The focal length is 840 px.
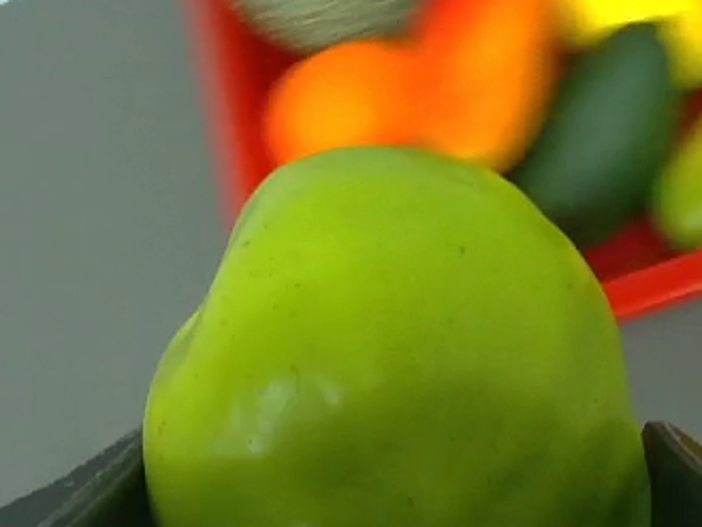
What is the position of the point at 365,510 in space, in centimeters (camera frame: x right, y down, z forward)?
(0.2, 3.0, 10.0)

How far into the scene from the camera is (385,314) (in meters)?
0.102

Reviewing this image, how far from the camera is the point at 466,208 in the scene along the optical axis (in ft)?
0.376

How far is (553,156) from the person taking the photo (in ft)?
1.024

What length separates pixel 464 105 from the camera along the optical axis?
0.308 m

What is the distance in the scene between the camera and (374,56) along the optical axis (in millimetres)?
347

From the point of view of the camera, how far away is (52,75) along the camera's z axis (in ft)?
1.708

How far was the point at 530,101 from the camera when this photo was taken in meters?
0.310

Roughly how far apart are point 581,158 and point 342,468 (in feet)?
0.768

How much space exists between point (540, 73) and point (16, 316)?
0.318 meters

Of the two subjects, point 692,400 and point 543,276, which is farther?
point 692,400

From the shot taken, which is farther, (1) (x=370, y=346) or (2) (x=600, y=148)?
(2) (x=600, y=148)

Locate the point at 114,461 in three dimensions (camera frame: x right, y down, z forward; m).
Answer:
(-0.033, 0.029, 0.121)

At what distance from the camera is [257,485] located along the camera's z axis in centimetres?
10.0

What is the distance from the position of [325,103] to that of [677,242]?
0.149 metres

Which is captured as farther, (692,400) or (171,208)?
(171,208)

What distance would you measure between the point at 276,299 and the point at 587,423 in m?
0.047

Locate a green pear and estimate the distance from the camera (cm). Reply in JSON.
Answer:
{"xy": [397, 393], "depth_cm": 10.0}
